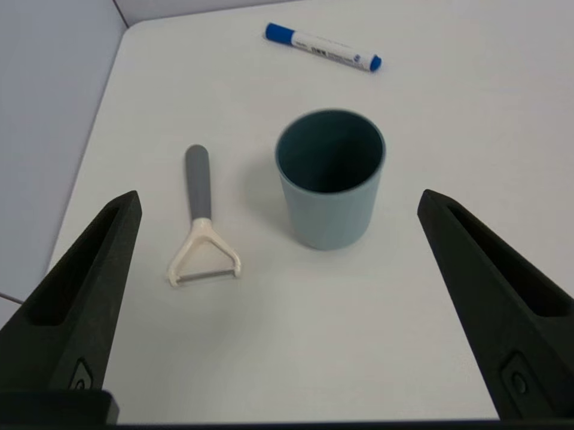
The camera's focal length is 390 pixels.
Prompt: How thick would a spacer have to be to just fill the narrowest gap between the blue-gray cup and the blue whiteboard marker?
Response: approximately 15.3 cm

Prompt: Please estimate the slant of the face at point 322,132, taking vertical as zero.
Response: approximately 5°

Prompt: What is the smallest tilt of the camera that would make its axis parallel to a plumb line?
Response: approximately 29°

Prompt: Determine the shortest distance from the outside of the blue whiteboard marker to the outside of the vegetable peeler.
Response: approximately 17.4 cm

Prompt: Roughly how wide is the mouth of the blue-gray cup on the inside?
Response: approximately 6.8 cm

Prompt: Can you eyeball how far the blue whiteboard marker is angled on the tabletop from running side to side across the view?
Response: approximately 33°

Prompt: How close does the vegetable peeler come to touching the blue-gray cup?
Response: approximately 5.9 cm

